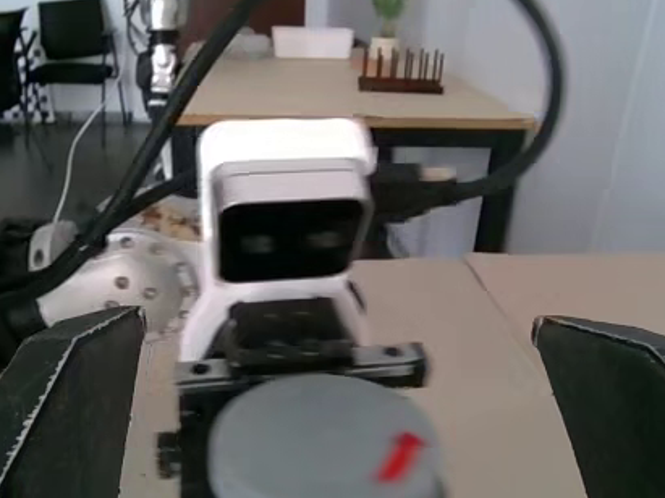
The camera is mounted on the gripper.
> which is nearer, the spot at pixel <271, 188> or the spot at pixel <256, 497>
The spot at pixel <256, 497>.
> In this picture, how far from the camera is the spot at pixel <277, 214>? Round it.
Approximately 0.17 m.
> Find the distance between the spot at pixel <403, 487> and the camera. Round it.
Approximately 0.12 m.
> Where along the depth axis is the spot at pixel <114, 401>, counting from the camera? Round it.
Approximately 0.09 m.
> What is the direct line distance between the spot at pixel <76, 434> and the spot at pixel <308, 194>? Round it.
Approximately 0.10 m.
